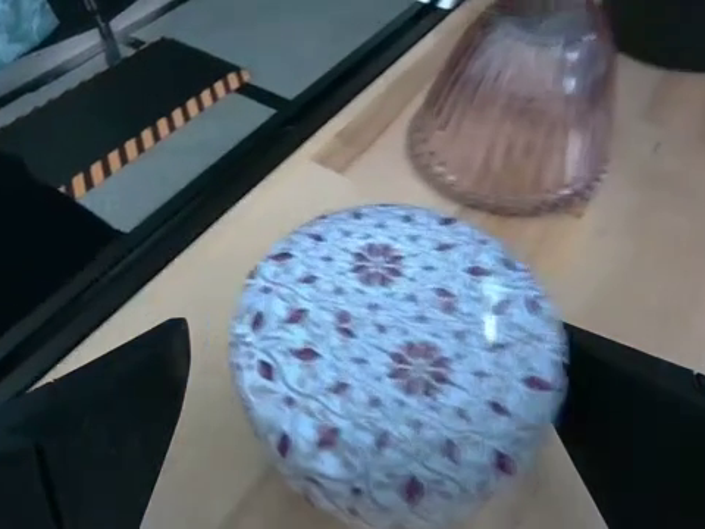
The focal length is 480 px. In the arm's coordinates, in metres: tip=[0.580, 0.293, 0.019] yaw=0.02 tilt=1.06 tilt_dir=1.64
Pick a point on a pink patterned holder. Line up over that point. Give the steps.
Pink patterned holder: at (397, 338)
Where the gripper would land: (372, 345)
Gap right in the picture ≈ 0.004 m
Gap up in the picture ≈ -0.011 m
Picture right, in the arm's axes = (cos(yaw), sin(yaw)) = (cos(0.02), sin(0.02)) = (1.000, 0.020)
Picture up, in the arm's axes = (-sin(yaw), cos(yaw)) = (-0.020, 1.000)
Move = gap right × picture right + gap up × picture up = 0.004 × (1.000, 0.020) + (-0.011) × (-0.020, 1.000) = (0.004, -0.011) m
New position = tip + move = (0.580, 0.293) + (0.004, -0.011) = (0.584, 0.282) m
Distance to move = √(0.004² + (-0.011)²) = 0.012 m
Already lined up (within 0.02 m)? 0.012 < 0.02, so yes
